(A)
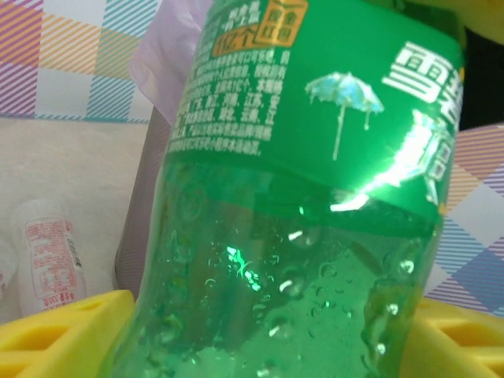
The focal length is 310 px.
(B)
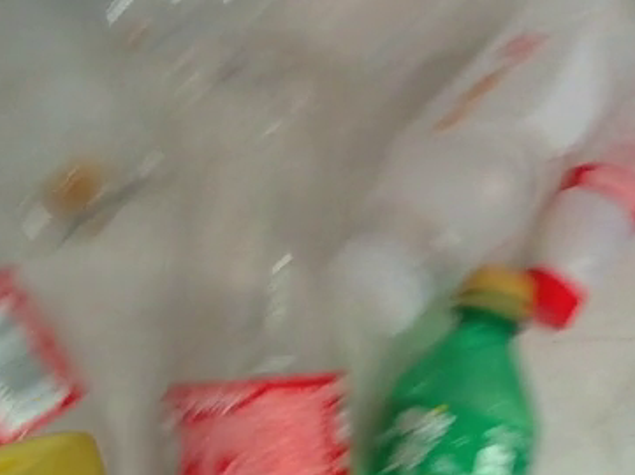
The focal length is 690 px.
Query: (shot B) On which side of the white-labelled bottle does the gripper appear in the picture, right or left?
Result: left
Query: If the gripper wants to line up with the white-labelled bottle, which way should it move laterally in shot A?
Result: left
